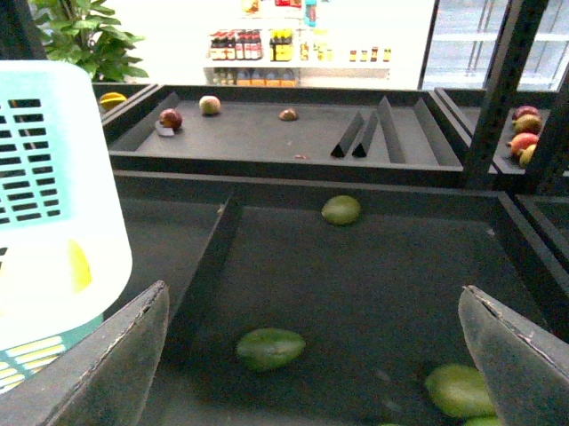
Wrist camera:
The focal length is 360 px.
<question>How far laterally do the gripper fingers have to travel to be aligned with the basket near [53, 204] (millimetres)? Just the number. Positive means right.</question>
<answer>-272</answer>
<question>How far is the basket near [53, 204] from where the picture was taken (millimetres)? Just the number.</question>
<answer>399</answer>
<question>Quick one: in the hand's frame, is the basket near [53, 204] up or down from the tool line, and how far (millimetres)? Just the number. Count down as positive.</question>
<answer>118</answer>
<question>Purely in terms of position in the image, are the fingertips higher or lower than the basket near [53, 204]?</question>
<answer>lower</answer>
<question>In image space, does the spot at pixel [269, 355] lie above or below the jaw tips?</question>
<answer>below</answer>
